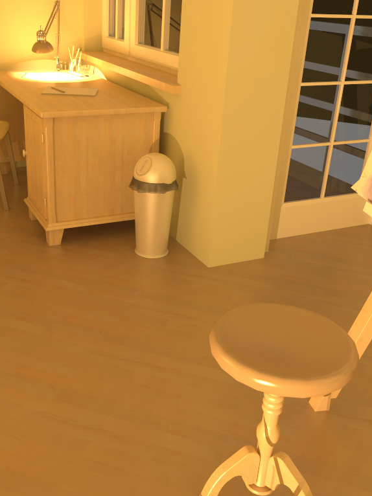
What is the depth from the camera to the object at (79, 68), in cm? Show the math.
Edge pixels: (66, 70), (89, 70)
Real size parallel to the image plane ≈ 15.6 cm
Apparent size = 89 − 66 = 23 px
Focal length ≈ 570 px
Distance from the camera = focal length × real size ÷ apparent size = 570 × 15.6 ÷ 23 = 386.6 cm
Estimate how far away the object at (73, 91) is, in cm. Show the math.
Edge pixels: (42, 90), (97, 92)
Real size parallel to the image plane ≈ 31.2 cm
Apparent size = √((97 − 42)² + (92 − 90)²) = 55 px
Distance from the camera = focal length × real size ÷ apparent size = 570 × 31.2 ÷ 55 = 323.3 cm
